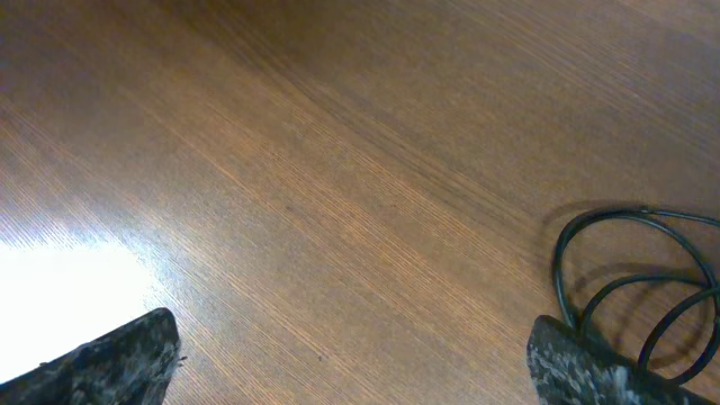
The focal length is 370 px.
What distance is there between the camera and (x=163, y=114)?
0.37m

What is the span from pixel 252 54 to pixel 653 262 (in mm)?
422

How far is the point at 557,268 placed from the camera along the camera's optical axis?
31.1 cm

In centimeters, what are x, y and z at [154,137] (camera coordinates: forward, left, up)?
(36.5, 20.8, 6.6)

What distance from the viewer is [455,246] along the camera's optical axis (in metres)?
0.32

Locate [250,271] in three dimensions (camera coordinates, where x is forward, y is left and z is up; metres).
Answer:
(0.330, 0.100, -0.061)

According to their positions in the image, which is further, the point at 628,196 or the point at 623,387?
the point at 628,196

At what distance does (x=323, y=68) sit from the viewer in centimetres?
37.0

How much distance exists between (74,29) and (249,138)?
248 millimetres

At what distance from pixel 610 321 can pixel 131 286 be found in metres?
0.42

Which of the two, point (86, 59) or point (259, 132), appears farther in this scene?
point (86, 59)

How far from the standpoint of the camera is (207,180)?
0.35 m

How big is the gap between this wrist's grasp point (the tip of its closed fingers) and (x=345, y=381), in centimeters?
23.8

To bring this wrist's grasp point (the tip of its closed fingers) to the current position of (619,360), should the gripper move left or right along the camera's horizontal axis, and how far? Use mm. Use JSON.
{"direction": "right", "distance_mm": 50}

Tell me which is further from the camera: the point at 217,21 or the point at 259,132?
the point at 217,21

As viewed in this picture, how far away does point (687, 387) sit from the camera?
28.5 cm

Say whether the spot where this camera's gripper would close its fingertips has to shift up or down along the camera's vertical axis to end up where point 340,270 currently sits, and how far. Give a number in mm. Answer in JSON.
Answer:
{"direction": "down", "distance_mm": 26}

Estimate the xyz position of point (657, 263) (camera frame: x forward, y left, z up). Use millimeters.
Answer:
(307, -252, -51)

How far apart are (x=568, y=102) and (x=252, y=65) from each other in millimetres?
314

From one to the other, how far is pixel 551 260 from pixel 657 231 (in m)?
0.10

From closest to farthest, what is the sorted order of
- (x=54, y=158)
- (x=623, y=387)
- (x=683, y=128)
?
(x=623, y=387)
(x=683, y=128)
(x=54, y=158)

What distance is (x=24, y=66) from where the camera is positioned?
39.4 centimetres

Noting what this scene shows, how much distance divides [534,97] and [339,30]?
20.7 centimetres

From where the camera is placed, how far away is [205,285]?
0.33m

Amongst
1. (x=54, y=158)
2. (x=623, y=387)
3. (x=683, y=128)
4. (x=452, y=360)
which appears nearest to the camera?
(x=623, y=387)

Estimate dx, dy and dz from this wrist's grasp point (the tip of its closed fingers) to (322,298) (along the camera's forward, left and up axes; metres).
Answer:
(0.225, 0.033, -0.049)

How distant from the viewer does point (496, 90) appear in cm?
35.2
